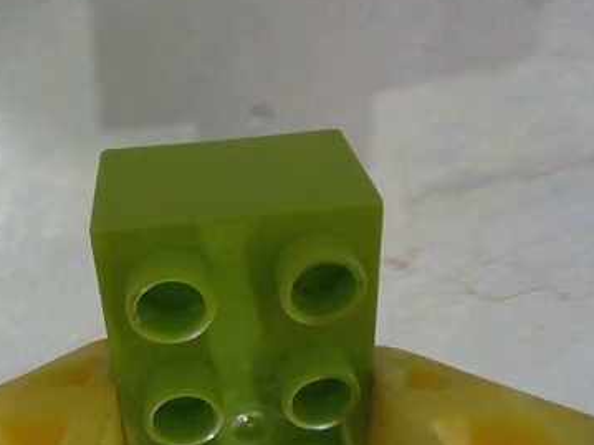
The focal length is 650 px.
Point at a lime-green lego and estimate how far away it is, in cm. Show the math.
Location: (237, 247)
Edges: (108, 334), (373, 330)
Size in pixels = √((373 − 108)² + (334 − 330)²) = 265 px
Physical size ≈ 3.2 cm
Depth = focal length × physical size / size in pixels = 650 × 3.2 / 265 = 7.8 cm
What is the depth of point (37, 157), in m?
0.130
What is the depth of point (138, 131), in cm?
13.2
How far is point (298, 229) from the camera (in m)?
0.073
